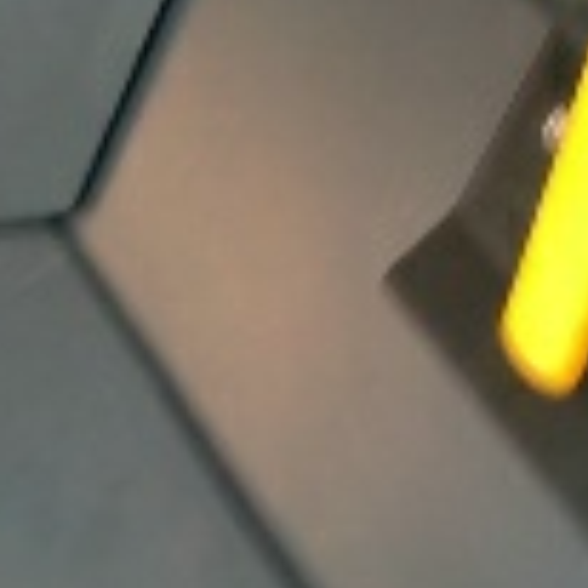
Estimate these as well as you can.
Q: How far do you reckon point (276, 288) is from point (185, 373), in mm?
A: It comes to 64 mm.
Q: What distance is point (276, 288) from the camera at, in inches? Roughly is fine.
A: About 16 in from the camera.
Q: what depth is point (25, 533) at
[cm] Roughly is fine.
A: Roughly 42 cm.
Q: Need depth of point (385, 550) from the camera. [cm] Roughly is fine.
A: It's roughly 39 cm from the lens.
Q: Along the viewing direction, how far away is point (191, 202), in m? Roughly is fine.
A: It's roughly 0.44 m from the lens.
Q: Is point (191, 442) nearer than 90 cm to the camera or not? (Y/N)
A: Y
